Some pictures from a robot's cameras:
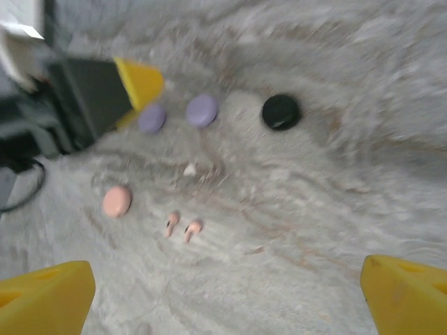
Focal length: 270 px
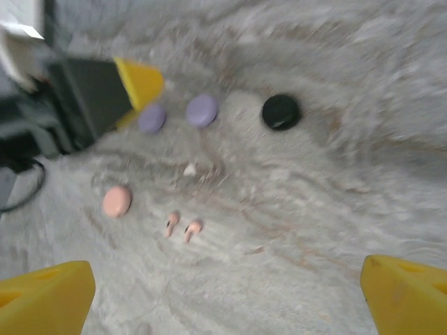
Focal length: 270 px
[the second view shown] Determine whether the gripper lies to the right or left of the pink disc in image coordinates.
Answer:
right
